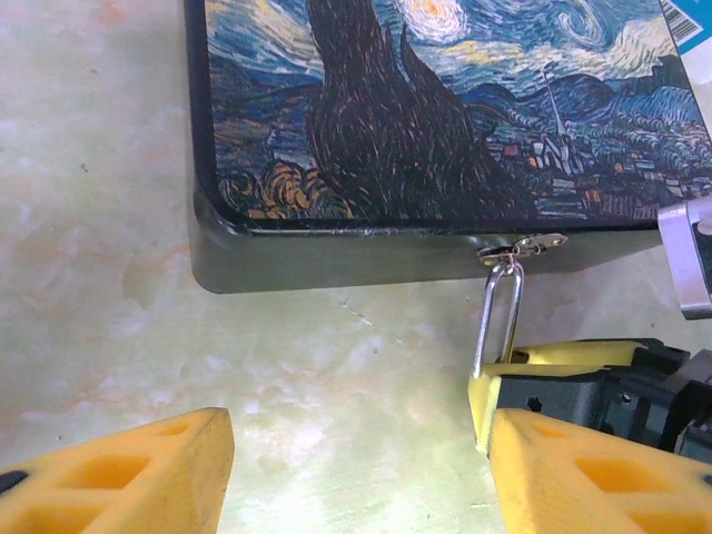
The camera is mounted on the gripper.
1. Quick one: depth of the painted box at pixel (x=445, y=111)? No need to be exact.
approx. 15 centimeters
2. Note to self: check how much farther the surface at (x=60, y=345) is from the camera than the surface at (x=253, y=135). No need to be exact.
approx. 4 centimeters
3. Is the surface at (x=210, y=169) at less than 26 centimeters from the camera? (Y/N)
Y
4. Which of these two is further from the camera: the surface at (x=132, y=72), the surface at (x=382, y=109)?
the surface at (x=132, y=72)
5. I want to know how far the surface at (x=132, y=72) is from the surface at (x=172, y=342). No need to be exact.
approx. 13 centimeters
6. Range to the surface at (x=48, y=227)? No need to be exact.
approx. 17 centimeters
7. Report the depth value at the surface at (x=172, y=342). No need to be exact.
approx. 18 centimeters
